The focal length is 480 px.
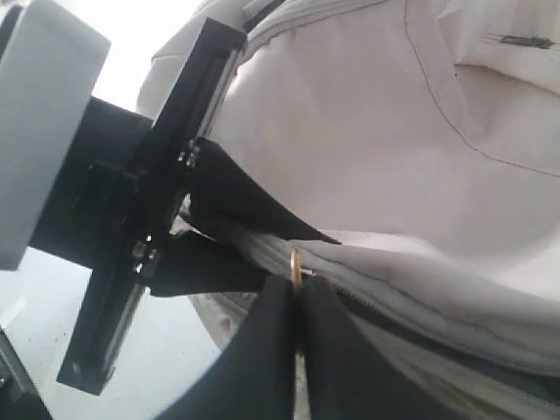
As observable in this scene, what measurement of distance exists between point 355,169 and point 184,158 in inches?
6.67

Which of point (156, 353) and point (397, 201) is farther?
point (156, 353)

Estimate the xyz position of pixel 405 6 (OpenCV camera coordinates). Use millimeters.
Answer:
(90, -145, 338)

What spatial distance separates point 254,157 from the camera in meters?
0.28

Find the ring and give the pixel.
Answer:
(296, 263)

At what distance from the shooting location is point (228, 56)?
19.8cm

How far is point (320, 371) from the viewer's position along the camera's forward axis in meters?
0.08

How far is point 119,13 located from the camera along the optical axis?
897 mm

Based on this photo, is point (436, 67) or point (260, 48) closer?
point (260, 48)

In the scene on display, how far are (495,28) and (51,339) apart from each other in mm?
475

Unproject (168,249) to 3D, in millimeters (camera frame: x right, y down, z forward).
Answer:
(-42, 15, 186)

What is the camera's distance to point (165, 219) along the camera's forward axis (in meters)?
0.19

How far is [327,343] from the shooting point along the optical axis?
0.09 metres

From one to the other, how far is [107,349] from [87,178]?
0.218 ft

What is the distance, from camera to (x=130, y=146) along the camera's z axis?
0.18 meters

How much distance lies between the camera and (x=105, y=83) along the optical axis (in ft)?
2.42

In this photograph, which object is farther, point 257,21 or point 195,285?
point 257,21

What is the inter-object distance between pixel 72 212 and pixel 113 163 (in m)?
0.02
